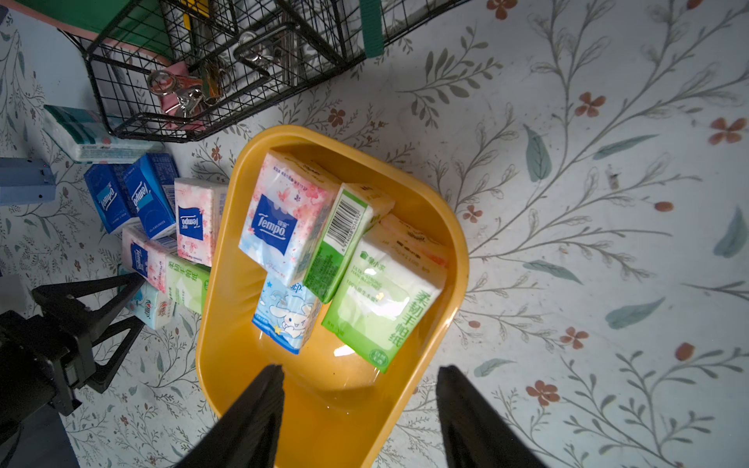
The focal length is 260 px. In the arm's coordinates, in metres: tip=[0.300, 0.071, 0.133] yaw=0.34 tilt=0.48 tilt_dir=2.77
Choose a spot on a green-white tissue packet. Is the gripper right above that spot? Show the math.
Green-white tissue packet: at (391, 286)
Spot straight below the gripper: (404, 305)
Offset right in the image ≈ -0.007 m
Offset up in the image ≈ 0.009 m
Image right, in the arm's axes = (cos(yaw), sin(yaw)) = (cos(0.34), sin(0.34)) = (0.943, 0.333)
Image up, in the arm's axes = (-sin(yaw), cos(yaw)) = (-0.333, 0.943)
Move = offset right · image right + offset up · image up = -0.007 · (0.943, 0.333) + 0.009 · (-0.333, 0.943) = (-0.010, 0.006) m
Target = tip + move = (0.300, 0.071) + (-0.010, 0.006) = (0.290, 0.077) m
Distance to move = √((-0.010)² + 0.006²) = 0.012 m
Lined up (within 0.02 m)? 0.012 < 0.02, so yes
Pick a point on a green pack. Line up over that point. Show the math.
Green pack: at (362, 203)
Spot straight below the gripper: (404, 305)
Offset right in the image ≈ -0.030 m
Offset up in the image ≈ 0.053 m
Image right, in the arm's axes = (cos(yaw), sin(yaw)) = (cos(0.34), sin(0.34)) = (0.943, 0.333)
Image up, in the arm's axes = (-sin(yaw), cos(yaw)) = (-0.333, 0.943)
Move = offset right · image right + offset up · image up = -0.030 · (0.943, 0.333) + 0.053 · (-0.333, 0.943) = (-0.046, 0.040) m
Target = tip + move = (0.300, 0.071) + (-0.046, 0.040) = (0.254, 0.111) m
Distance to move = √((-0.046)² + 0.040²) = 0.061 m
Lined up already (within 0.02 m)? 0.061 ≥ 0.02, so no
